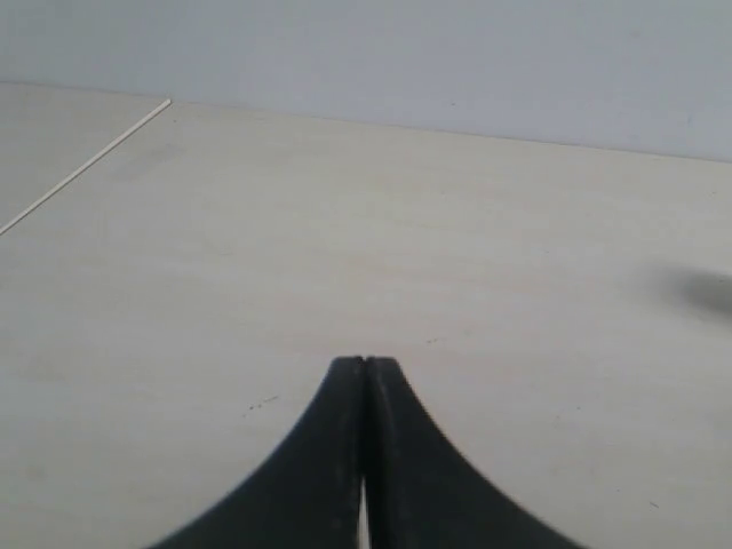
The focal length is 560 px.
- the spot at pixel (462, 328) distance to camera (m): 0.38
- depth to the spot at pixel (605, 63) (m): 0.57
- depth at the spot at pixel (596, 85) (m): 0.59
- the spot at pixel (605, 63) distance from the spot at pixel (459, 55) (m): 0.15
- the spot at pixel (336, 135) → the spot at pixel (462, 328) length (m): 0.32
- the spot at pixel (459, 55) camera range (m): 0.59
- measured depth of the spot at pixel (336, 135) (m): 0.63
